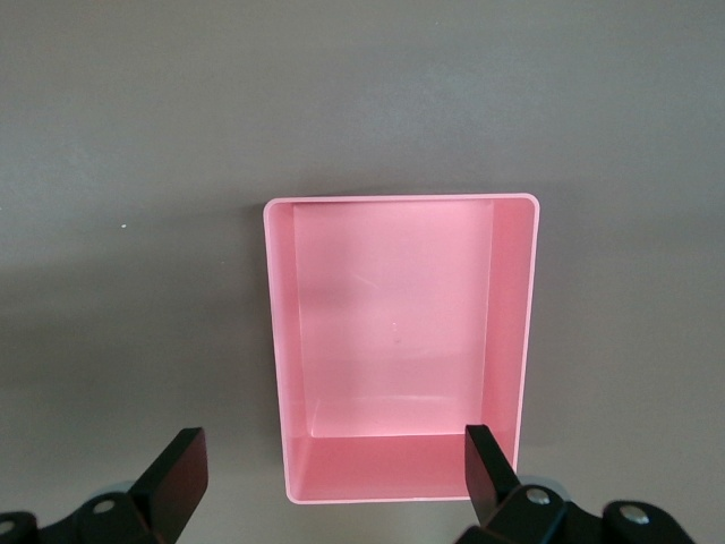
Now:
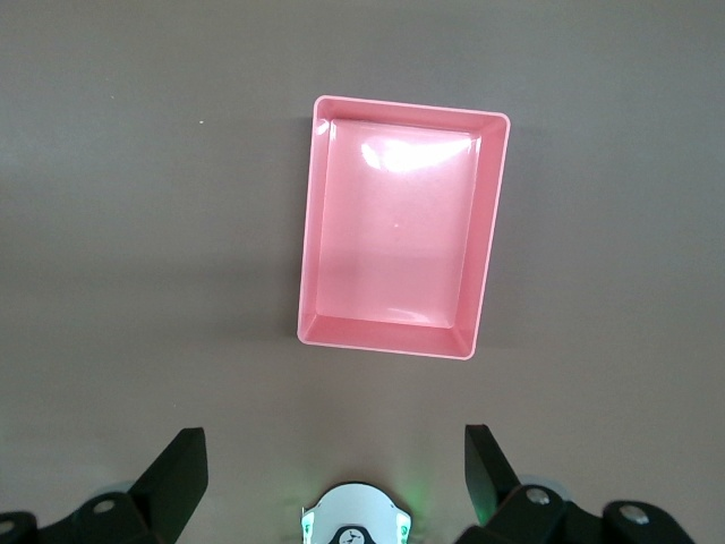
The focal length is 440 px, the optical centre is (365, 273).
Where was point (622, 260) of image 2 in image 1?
[683, 330]
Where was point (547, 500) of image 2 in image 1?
on the gripper
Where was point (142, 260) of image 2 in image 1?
[83, 401]
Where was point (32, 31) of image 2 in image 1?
out of view
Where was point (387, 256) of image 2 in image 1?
[389, 362]
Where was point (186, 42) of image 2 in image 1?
[82, 129]
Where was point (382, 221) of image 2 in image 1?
[376, 322]
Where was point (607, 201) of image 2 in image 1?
[662, 262]
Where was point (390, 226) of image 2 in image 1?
[387, 326]
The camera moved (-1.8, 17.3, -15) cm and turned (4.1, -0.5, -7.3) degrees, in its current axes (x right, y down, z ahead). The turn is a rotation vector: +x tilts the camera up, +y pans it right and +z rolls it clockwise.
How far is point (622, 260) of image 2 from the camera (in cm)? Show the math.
In image 1: (683, 330)
Lens distortion: small
Without the rotation = (683, 330) rotated by (-4.1, 0.5, 7.3) degrees = (682, 404)
Parallax in y = 404 - 260 = 144 px
Pixels from centre = 404 - 273 = 131 px
Depth = (focal length * move down - pixels from centre * move ahead) / parallax = (440 * 17.3 - 131 * (-15)) / 144 = (7612 - (-1965)) / 144 = 9577 / 144 = 66.5 cm
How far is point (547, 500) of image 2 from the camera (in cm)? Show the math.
In image 1: it moves with the camera, so can't triangulate
Depth by eye ~ 10.1 cm
